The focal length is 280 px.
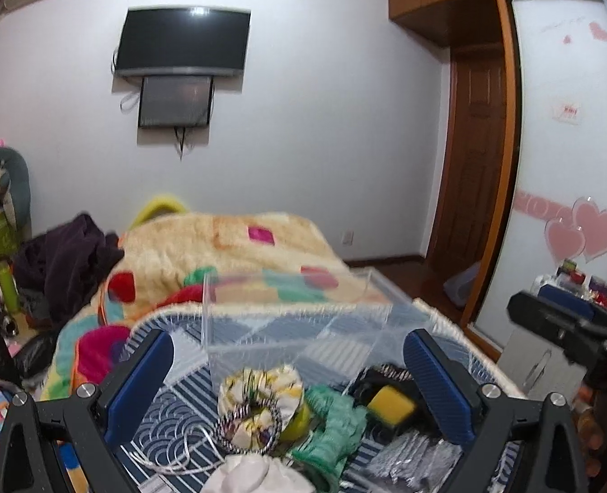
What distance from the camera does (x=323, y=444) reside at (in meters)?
0.167

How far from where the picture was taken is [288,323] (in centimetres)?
39.7

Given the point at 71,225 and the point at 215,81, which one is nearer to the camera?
the point at 71,225

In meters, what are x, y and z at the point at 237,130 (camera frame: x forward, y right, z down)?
(1.478, -0.377, -0.672)

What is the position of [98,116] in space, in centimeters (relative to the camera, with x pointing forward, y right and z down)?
(109.4, -111.1, -73.0)

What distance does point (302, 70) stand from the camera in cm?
149.0

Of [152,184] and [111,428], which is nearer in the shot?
[111,428]

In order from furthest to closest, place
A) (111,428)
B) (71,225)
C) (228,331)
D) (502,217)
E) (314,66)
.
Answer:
(314,66), (502,217), (71,225), (228,331), (111,428)

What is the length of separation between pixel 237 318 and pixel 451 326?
353 mm

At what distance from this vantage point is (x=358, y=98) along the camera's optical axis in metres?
1.708

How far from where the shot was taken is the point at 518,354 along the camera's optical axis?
69.6cm

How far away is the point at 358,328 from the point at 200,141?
140.4 centimetres

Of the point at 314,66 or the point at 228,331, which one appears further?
the point at 314,66

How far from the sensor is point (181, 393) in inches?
9.40

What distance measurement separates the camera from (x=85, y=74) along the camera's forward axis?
95.3cm

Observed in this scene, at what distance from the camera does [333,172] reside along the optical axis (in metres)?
1.834

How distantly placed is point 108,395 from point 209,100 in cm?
154.6

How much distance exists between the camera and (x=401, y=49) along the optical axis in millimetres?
1688

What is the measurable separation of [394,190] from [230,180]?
1.278 metres

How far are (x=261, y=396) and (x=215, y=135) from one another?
1516mm

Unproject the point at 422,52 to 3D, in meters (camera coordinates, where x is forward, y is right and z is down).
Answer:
(1.771, 1.034, -1.645)

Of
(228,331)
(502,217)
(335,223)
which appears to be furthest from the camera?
(335,223)

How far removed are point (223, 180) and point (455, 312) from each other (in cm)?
173.9
